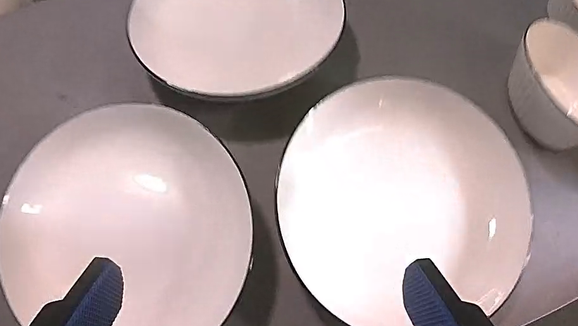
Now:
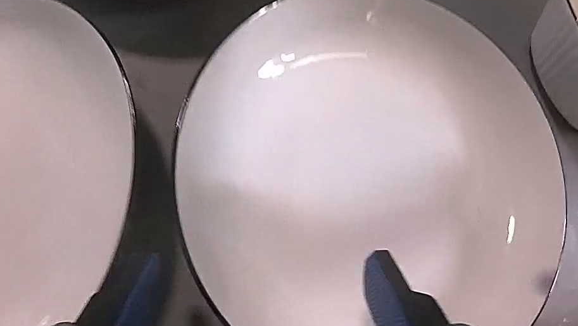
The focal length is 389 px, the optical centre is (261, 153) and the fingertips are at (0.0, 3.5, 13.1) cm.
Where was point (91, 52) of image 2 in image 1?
[207, 147]
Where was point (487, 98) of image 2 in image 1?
[467, 144]
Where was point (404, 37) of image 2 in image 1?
[409, 111]
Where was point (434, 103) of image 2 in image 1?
[433, 153]
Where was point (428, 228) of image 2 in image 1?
[436, 237]
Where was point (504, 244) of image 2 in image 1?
[487, 240]
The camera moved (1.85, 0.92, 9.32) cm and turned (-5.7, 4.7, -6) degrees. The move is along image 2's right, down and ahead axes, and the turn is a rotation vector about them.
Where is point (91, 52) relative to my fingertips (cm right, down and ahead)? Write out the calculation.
Same point in image 1: (207, 147)
Lens distortion: too large to triangulate
Estimated depth ≈ 14.1 cm
Right of the camera ≈ -6.8 cm
Down from the camera ≈ -4.0 cm
Offset = (right, down, depth) - fingertips = (-6.8, -4.0, 14.1) - (0.0, 3.5, 13.1) = (-6.8, -7.5, 1.0) cm
Is that point where the fingertips would close? no
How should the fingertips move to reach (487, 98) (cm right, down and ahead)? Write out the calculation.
Same point in image 1: (467, 144)
Lens distortion: large, but it mostly cancels out here
With the camera's turn undone = (467, 144) rotated by (5.7, -4.7, 6) degrees = (430, 126)
Disparity in x = 430 - 487 = -57 px
Pixels from centre = 430 - 261 = 169 px
Depth = (focal length × move right - pixels from centre × move ahead) / disparity = (389 × 1.85 - 169 × 9.32) / (-57) = (719.65 - 1575.08) / (-57) = -855.43 / (-57) = 15.0 cm
Right of the camera ≈ 9.9 cm
Down from the camera ≈ -2.5 cm
Offset = (right, down, depth) - fingertips = (9.9, -2.5, 15.0) - (0.0, 3.5, 13.1) = (9.9, -6.0, 1.9) cm
Is that point where the fingertips would close? no
